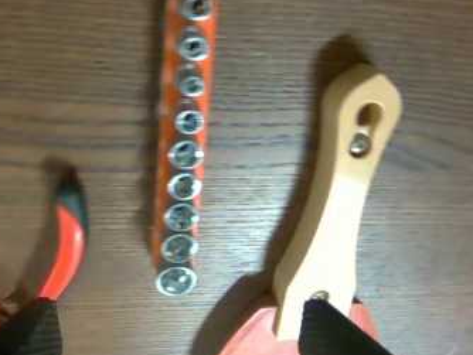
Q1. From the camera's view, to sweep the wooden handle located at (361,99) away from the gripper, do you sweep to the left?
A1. No

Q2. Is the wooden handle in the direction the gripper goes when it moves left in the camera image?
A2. No

